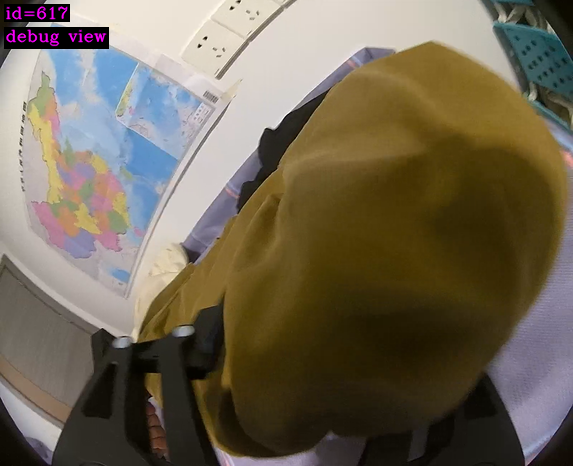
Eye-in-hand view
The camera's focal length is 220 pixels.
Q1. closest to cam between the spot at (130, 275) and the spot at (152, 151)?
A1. The spot at (152, 151)

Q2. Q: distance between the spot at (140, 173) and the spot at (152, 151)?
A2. 65 millimetres

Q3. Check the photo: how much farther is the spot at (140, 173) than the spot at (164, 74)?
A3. 125 millimetres

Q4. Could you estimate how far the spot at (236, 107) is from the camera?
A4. 337 millimetres

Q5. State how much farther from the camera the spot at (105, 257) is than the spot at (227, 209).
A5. 87 millimetres

